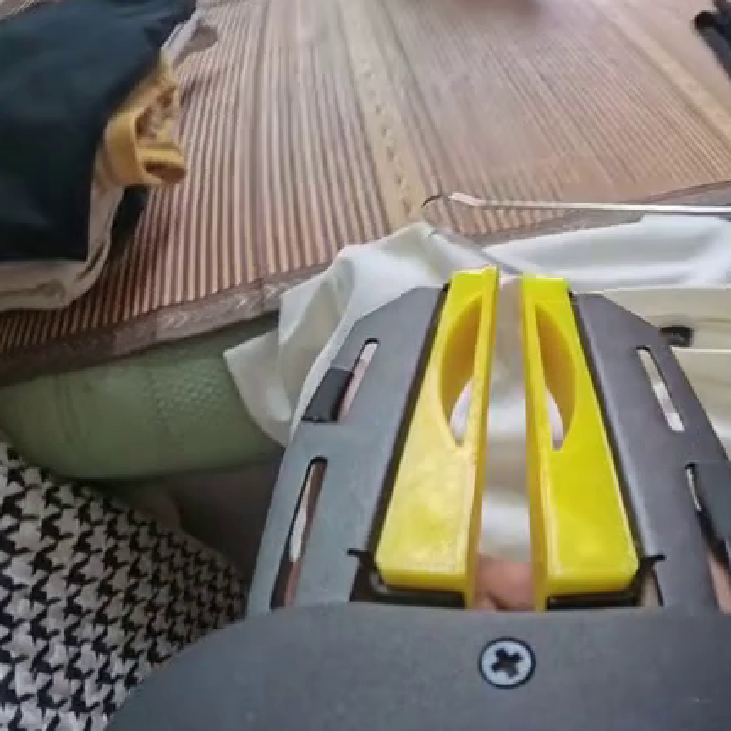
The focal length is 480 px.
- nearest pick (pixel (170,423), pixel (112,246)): Pixel (170,423)
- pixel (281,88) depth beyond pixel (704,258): 11.1 in
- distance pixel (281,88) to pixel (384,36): 7.9 in
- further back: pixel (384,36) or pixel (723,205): Pixel (384,36)
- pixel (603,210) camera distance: 17.6 in
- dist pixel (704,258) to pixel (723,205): 8.3 in
